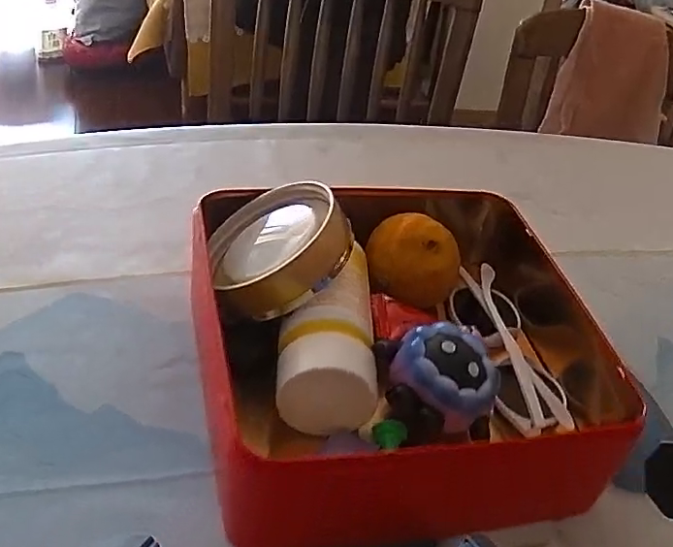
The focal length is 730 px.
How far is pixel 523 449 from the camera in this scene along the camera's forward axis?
0.873 feet

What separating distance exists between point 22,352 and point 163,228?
0.431 ft

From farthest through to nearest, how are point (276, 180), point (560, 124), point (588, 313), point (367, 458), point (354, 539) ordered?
1. point (560, 124)
2. point (276, 180)
3. point (588, 313)
4. point (354, 539)
5. point (367, 458)

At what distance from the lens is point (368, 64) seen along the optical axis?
1.25 meters

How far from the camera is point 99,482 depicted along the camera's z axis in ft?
0.96

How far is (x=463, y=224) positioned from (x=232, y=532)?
0.23m

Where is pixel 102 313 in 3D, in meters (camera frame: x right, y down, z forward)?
(-0.126, 0.020, 0.377)

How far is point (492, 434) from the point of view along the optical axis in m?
0.34

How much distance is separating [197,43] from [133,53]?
0.633 ft

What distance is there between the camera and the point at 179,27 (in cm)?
184.1

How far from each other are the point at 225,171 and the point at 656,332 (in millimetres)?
313

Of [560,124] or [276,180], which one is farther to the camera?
[560,124]

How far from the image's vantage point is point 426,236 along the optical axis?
37.6 centimetres

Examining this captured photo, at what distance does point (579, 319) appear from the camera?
343 millimetres

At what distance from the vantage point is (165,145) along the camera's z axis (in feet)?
1.74

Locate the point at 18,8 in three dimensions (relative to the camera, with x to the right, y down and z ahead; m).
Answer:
(-1.348, -1.194, 2.798)

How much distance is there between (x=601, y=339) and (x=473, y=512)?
103 millimetres

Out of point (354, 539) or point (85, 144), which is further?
point (85, 144)

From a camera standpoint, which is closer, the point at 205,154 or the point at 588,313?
the point at 588,313

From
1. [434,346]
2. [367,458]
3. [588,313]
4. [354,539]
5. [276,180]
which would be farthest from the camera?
[276,180]

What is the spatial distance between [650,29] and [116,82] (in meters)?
1.92

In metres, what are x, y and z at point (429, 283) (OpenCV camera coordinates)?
(0.048, 0.005, 0.375)

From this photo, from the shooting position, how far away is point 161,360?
0.36m
